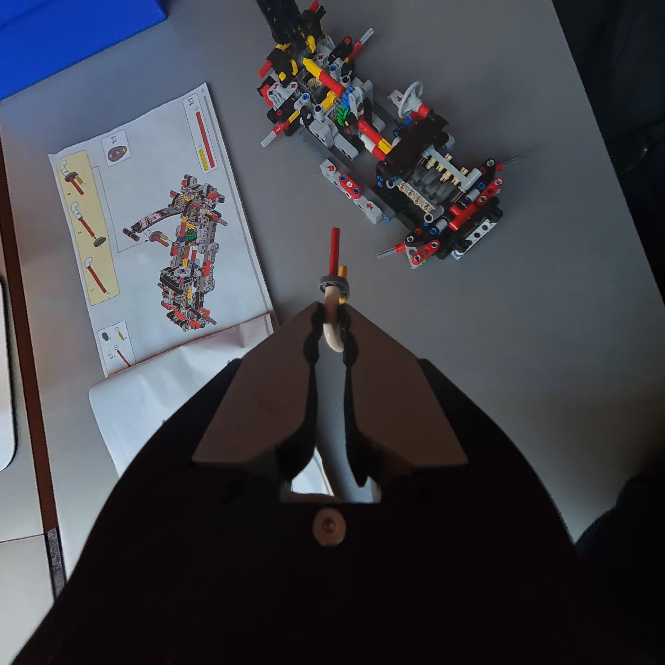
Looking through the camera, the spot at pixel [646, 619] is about 7 in away.
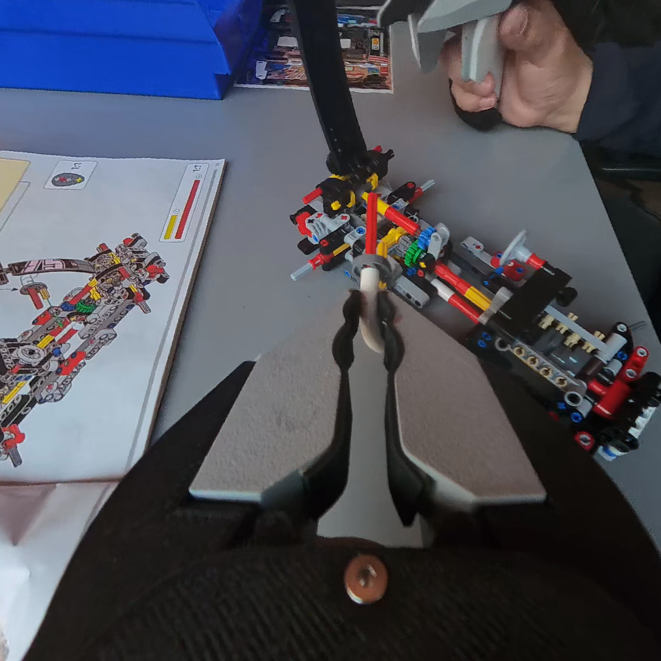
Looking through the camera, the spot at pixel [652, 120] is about 11 in away.
